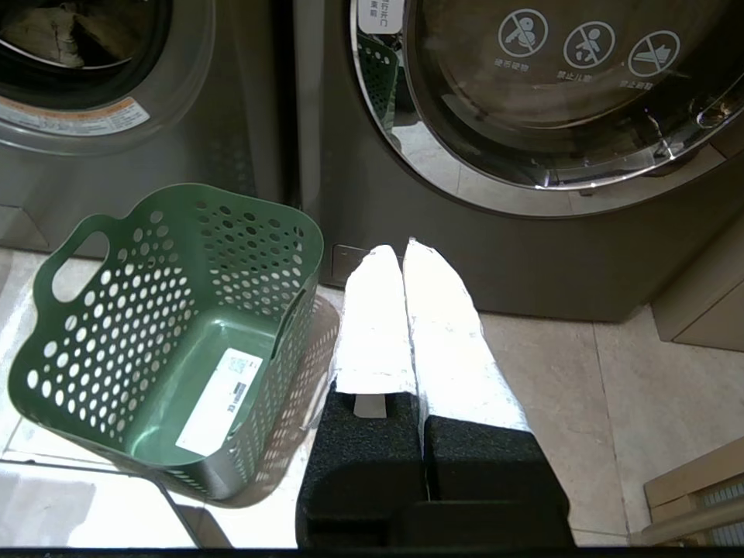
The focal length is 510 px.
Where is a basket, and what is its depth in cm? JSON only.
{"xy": [156, 365], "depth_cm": 85.6}
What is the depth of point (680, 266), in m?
0.838
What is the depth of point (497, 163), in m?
0.701
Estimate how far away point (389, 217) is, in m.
0.830
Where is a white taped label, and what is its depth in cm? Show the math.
Pixel: (211, 421)
Edge pixels: (194, 452), (247, 353)
Size in pixels = sqrt((247 - 194)**2 + (452 - 353)**2) = 112 px
True size ~ 19.0 cm
Depth = focal length * true size / size in pixels = 510 * 19.0 / 112 = 86.5 cm
